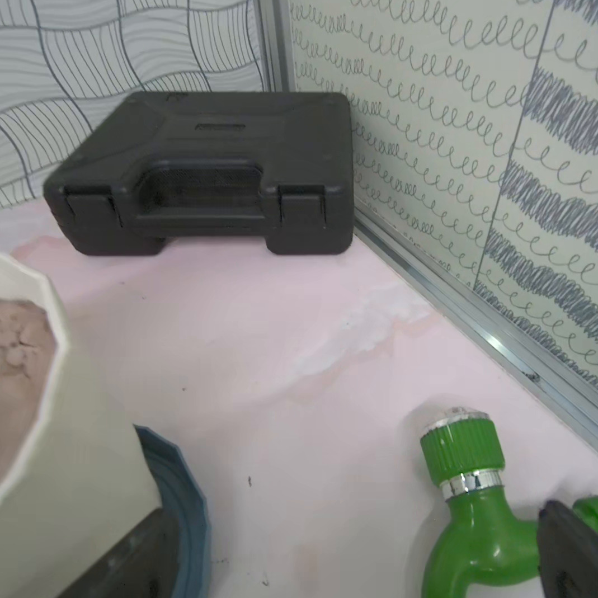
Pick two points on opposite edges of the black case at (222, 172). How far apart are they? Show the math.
Real span ≈ 22.6 cm
Edge pixels: (52, 174), (352, 172)
Apparent span = √((352 − 52)² + (174 − 172)²) = 300 px
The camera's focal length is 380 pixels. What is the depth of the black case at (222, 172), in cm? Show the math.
Distance from the camera = focal length × real span ÷ apparent span = 380 × 22.6 ÷ 300 = 28.6 cm
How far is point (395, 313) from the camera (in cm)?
28.1
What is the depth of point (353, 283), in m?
0.303
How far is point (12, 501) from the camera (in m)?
0.078
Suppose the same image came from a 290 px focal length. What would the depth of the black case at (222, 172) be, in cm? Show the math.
Distance from the camera = focal length × real span ÷ apparent span = 290 × 22.6 ÷ 300 = 21.8 cm
